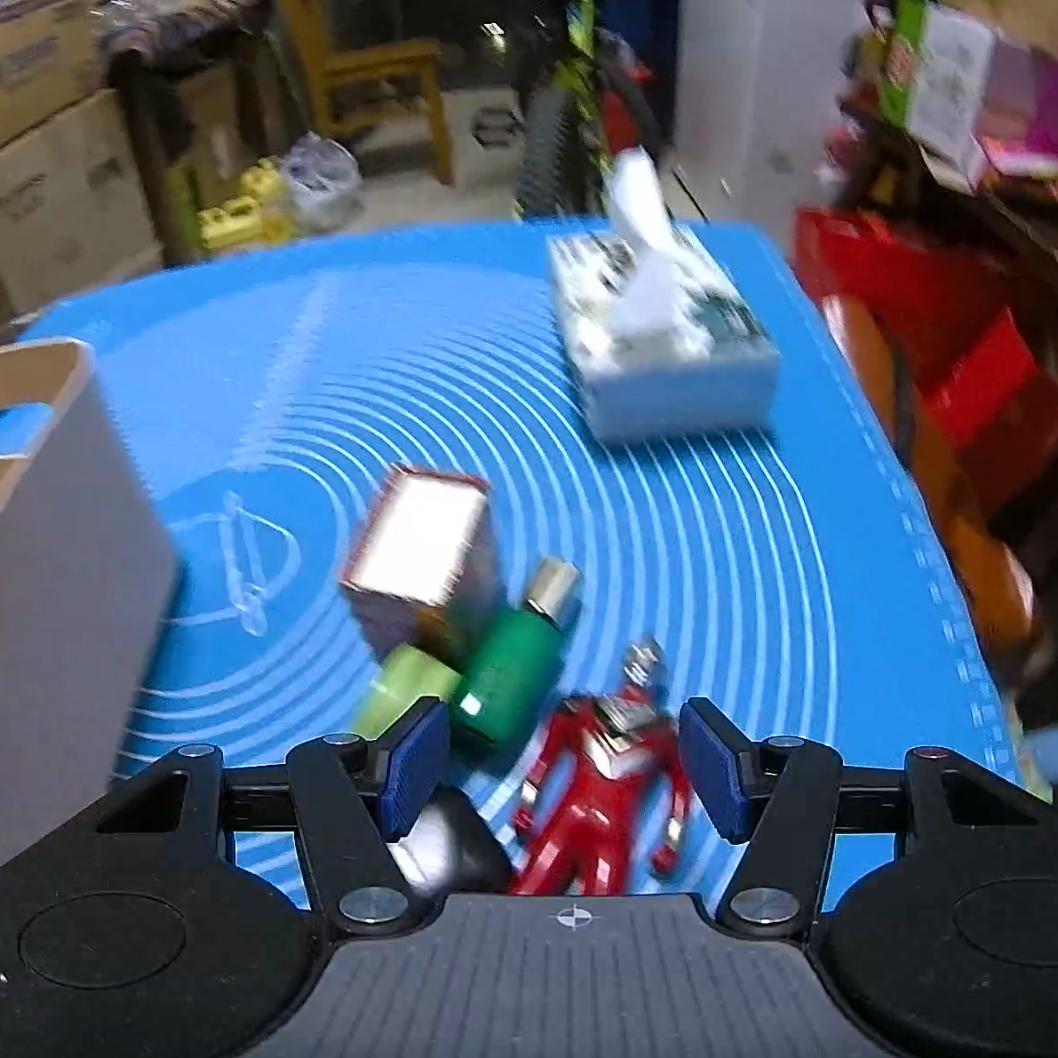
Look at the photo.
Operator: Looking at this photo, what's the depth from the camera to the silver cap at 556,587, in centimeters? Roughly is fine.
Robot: 24 cm
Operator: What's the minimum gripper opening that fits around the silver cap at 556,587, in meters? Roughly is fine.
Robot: 0.02 m
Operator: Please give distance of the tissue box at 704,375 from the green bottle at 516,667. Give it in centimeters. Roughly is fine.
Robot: 16 cm
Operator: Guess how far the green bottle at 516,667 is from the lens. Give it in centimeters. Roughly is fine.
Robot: 22 cm
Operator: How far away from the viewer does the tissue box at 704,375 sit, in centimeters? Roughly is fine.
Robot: 29 cm
